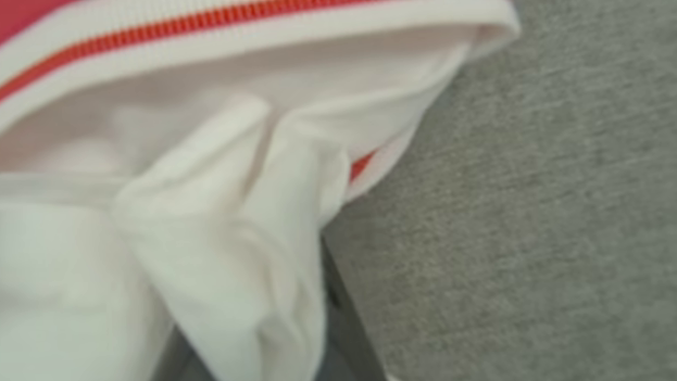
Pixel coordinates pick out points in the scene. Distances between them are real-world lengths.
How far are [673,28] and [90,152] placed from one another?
10.2 cm

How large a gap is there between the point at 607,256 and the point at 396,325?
0.036 m

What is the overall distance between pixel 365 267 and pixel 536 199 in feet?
0.100

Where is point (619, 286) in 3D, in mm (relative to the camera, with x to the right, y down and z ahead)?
(44, 15, 94)

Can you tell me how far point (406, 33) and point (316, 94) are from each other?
0.048 feet

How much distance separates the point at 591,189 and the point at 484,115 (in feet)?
0.069

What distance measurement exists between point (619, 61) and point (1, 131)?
103 millimetres

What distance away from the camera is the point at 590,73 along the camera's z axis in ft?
0.329

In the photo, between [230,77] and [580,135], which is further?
[580,135]

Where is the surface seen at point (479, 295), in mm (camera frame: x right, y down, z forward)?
(22, 17, 92)

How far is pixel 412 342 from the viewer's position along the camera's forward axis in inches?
3.53

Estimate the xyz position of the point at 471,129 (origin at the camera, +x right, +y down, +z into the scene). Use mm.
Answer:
(22, -10, 97)

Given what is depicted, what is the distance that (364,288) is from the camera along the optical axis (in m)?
0.091

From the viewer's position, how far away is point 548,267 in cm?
9.4

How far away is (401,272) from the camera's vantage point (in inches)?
3.60

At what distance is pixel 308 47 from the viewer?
72 mm

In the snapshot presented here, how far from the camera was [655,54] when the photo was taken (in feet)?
0.334

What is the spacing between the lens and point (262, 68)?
74 mm

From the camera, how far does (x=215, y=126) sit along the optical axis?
77 millimetres
